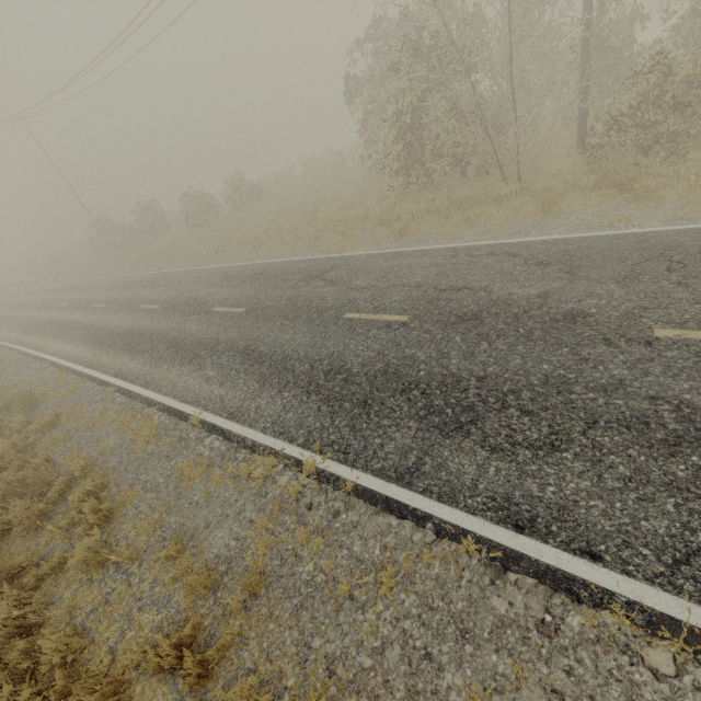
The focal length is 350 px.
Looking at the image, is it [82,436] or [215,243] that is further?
[215,243]

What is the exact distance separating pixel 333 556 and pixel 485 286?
5.97 m

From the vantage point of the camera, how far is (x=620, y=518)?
11.8 feet

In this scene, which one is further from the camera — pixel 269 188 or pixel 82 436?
pixel 269 188

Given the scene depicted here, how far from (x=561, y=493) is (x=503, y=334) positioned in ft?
9.65

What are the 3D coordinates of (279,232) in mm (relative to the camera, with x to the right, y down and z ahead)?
(-3386, -5643, 16797)

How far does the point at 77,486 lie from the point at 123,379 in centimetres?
379

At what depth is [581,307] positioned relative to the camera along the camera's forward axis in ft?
19.9

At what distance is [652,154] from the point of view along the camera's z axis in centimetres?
1014

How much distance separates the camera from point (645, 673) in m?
2.90

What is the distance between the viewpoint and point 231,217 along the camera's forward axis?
26.1 m

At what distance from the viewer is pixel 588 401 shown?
4668mm

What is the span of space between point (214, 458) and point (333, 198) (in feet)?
51.3

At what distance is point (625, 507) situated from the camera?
12.0 ft

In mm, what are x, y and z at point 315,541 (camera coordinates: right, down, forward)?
(-465, 2577, 4727)

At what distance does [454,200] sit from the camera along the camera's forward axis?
12453mm

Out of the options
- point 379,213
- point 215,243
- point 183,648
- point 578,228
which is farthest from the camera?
point 215,243

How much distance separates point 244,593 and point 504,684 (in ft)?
9.61

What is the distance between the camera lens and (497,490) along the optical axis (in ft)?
14.0

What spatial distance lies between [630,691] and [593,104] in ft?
56.1

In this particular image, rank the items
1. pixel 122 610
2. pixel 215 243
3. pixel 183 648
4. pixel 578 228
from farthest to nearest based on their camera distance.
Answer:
pixel 215 243 > pixel 578 228 > pixel 122 610 > pixel 183 648

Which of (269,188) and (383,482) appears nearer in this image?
(383,482)
